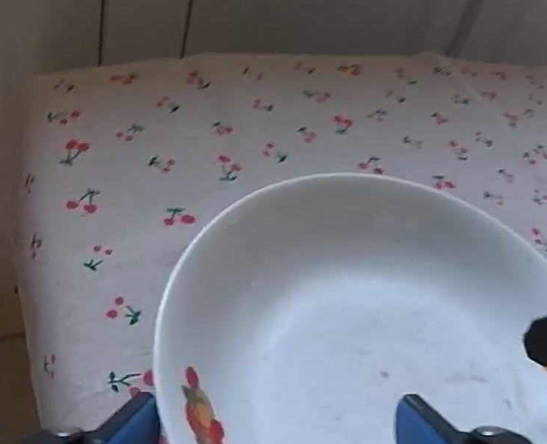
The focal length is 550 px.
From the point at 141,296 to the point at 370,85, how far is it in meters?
0.22

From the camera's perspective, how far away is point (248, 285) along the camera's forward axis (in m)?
0.21

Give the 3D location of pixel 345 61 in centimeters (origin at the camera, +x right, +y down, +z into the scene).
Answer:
(4.9, -11.1, 37.0)

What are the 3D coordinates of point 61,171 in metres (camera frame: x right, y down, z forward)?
(-0.100, -0.025, 0.248)

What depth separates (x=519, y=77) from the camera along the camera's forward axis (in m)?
0.44

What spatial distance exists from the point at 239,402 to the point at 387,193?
0.364ft

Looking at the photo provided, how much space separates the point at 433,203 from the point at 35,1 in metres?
0.40

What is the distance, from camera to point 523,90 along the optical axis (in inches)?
16.62

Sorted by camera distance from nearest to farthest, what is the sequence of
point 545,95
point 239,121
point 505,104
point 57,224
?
point 57,224
point 239,121
point 505,104
point 545,95

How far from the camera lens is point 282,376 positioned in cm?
19.8

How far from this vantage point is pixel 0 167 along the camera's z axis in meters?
0.55

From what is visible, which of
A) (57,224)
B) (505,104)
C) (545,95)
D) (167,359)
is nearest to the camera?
(167,359)

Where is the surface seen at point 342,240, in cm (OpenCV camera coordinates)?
(2.9, 0.8, 23.1)

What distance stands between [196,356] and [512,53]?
76.7 centimetres

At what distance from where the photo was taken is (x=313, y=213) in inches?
8.92

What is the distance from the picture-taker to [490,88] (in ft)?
1.33

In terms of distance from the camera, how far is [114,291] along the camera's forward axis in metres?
0.21

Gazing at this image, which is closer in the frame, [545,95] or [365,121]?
[365,121]

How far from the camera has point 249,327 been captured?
0.663 ft

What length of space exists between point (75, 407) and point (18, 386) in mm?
626

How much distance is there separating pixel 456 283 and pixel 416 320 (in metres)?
0.03

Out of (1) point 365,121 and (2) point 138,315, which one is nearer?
(2) point 138,315
